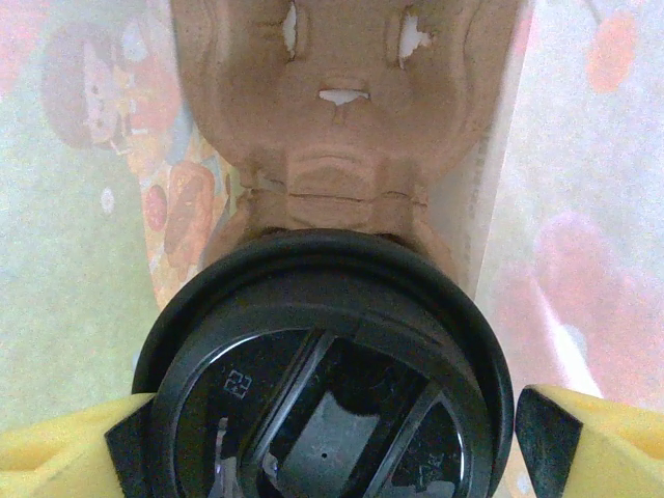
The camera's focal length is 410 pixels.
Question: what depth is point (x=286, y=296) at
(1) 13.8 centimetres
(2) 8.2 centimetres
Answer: 2

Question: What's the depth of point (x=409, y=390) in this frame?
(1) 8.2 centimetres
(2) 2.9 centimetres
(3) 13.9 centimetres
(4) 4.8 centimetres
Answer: 1

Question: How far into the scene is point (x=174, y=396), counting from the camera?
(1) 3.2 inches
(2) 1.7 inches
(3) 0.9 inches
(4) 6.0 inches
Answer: 1

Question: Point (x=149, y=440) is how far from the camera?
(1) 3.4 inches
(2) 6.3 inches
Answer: 1

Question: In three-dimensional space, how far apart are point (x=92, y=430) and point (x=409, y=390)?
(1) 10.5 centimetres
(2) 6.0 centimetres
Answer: 2

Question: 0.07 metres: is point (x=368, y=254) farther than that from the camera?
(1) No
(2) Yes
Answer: 2

